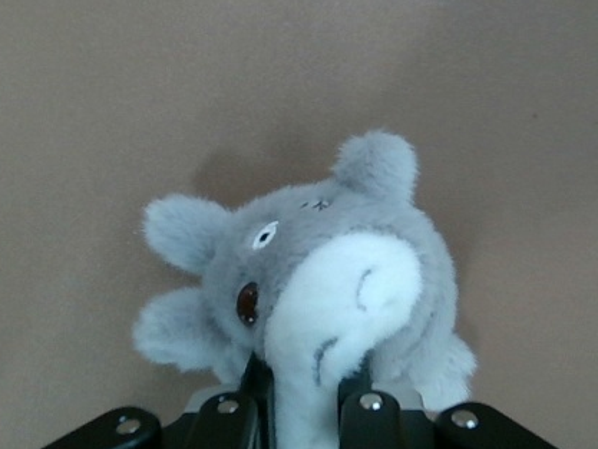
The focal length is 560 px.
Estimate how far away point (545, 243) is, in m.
0.205
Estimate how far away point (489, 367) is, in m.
0.211
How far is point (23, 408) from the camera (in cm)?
20.4
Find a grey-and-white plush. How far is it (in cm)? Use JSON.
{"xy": [317, 291], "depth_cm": 12.3}
